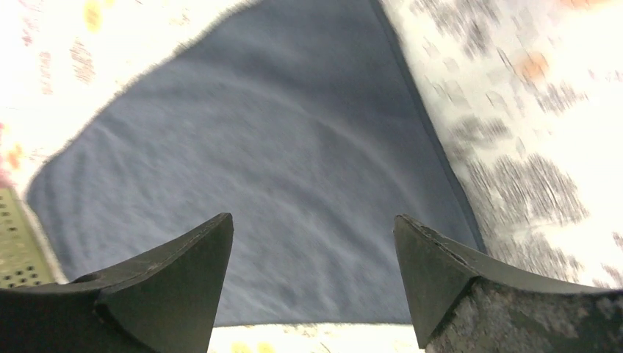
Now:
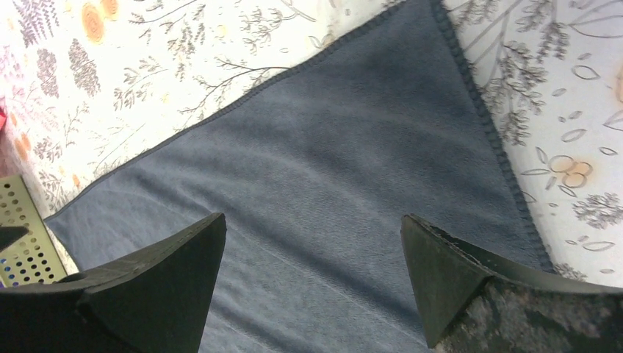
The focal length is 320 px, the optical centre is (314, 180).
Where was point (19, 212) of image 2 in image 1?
[8, 224]
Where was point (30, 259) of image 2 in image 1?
[19, 273]
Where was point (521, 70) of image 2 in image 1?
out of view
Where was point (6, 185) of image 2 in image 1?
[0, 198]
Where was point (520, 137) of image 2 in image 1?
[482, 42]
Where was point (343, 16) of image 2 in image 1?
out of view
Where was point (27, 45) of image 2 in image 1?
[23, 48]
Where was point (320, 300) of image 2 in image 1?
[318, 249]
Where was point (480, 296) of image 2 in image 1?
on the gripper
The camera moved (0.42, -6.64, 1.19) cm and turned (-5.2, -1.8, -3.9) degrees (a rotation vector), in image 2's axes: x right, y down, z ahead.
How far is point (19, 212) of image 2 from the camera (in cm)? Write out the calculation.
In image 1: (8, 224)
Lens distortion: small
Without the rotation = (8, 224) rotated by (5.2, 1.8, 3.9) degrees = (27, 174)
Disparity in y = 174 − 212 = -38 px
Pixels from centre = 174 − 180 = -6 px
Depth = (focal length × move down − pixels from centre × move ahead) / disparity = (320 × (-6.64) − (-6) × 1.19) / (-38) = (-2124.8 − (-7.14)) / (-38) = -2117.66 / (-38) = 55.7 cm
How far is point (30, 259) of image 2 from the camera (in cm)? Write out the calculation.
In image 1: (19, 273)
Lens distortion: small
Without the rotation = (19, 273) rotated by (5.2, 1.8, 3.9) degrees = (38, 221)
Disparity in y = 221 − 259 = -38 px
Pixels from centre = 221 − 180 = 41 px
Depth = (focal length × move down − pixels from centre × move ahead) / disparity = (320 × (-6.64) − 41 × 1.19) / (-38) = (-2124.8 − 48.79) / (-38) = -2173.59 / (-38) = 57.2 cm
